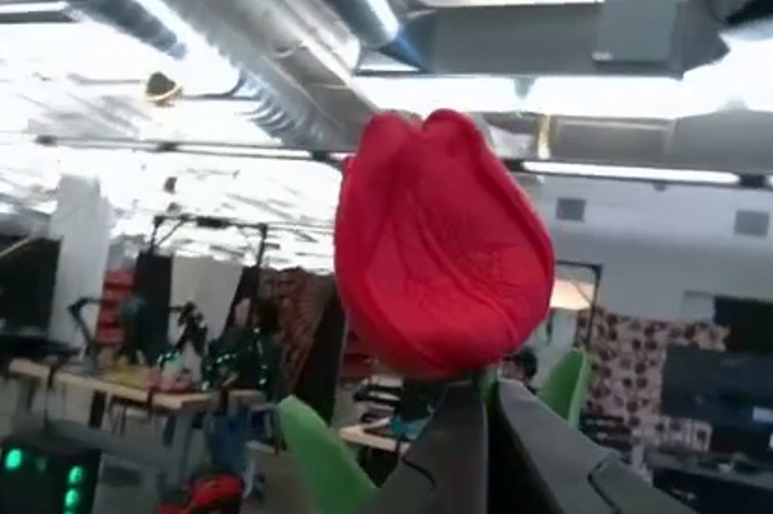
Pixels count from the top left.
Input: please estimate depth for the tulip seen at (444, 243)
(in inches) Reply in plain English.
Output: I'd estimate 4 inches.
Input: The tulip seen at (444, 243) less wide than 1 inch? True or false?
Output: False.
